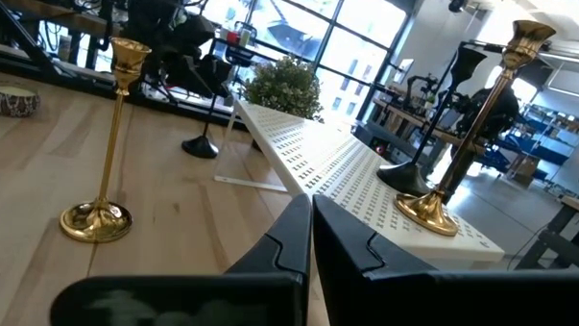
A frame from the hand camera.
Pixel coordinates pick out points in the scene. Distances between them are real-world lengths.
distance from pixel (419,121) to pixel (565,163) is roughly 2.11 m
Depth-wise, of pixel (176,131) and pixel (419,121), the nearer is pixel (176,131).
The straight-line distance between pixel (494,213) and pixel (176,131) is 3.69 m.
The depth of pixel (130,195) is 0.39 m.
Pixel (217,237) and pixel (376,82) differ in depth, and the closer of them is pixel (217,237).
